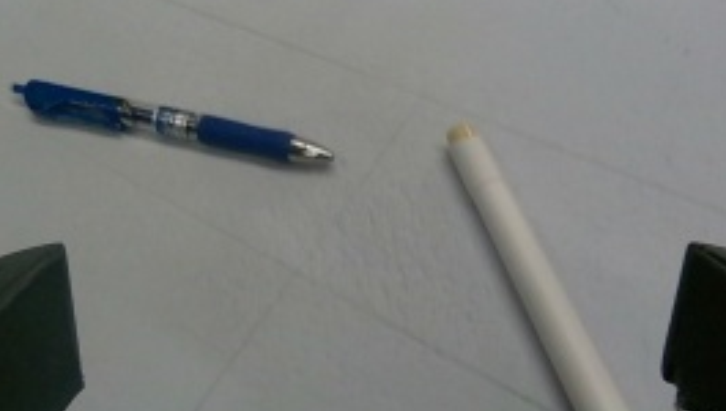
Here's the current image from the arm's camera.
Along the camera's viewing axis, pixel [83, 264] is 21 centimetres out.
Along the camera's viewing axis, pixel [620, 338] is 19 centimetres out.
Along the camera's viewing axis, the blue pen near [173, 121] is 23 centimetres out.
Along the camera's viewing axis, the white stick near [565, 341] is 19 centimetres out.
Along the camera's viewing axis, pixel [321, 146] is 23 centimetres out.
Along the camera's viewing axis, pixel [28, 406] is 7 centimetres out.
